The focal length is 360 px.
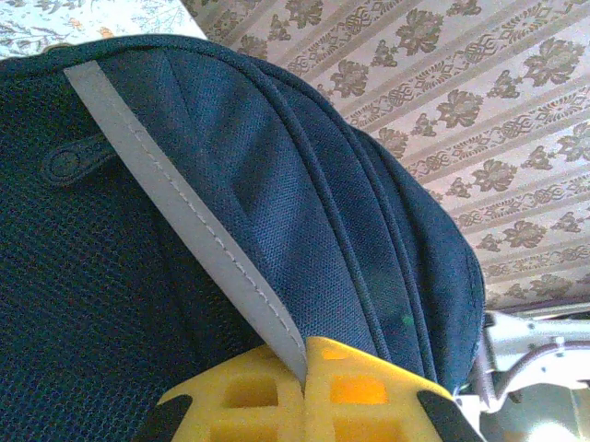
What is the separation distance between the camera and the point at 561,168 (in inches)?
23.34

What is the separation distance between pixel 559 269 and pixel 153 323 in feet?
2.700

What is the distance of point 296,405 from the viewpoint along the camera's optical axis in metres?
0.060

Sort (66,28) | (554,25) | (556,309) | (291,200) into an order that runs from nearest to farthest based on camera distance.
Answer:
(291,200) → (66,28) → (554,25) → (556,309)

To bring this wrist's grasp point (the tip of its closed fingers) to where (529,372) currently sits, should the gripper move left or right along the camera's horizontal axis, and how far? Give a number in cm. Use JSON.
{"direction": "right", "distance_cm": 18.2}

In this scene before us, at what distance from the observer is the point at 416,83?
1.972 ft

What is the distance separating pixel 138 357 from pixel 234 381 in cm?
2.9

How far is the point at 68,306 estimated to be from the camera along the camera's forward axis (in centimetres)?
8.4

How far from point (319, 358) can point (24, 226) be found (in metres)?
0.076

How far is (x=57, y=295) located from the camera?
8.4 cm

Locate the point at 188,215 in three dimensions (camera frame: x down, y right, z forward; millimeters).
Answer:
(-1, -23, 75)

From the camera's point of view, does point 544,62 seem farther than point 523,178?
No

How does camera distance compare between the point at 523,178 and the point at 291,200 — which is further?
the point at 523,178

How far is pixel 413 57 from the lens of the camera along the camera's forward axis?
58.1cm

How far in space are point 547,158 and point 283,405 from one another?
689 millimetres

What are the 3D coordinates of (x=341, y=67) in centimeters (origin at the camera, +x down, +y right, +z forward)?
(-27.3, 7.7, 63.4)

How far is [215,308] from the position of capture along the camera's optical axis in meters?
0.085

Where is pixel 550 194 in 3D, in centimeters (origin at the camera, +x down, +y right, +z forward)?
(-4.7, 44.3, 62.3)

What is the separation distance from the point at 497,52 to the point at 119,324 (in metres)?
0.629

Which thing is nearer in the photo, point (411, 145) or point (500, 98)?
point (500, 98)

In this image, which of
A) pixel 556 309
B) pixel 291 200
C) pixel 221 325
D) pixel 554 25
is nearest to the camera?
pixel 221 325

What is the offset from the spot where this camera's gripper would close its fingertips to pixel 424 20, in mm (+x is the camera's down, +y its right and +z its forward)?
(-343, 192, 452)

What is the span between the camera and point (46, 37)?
0.420 metres

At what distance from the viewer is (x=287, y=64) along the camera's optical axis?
2.193ft

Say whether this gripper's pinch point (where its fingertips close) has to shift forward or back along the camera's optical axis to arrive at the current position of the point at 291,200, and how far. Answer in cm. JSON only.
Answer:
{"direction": "forward", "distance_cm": 1.9}

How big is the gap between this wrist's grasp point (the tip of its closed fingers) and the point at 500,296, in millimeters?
834

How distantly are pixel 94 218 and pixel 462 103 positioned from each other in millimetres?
630
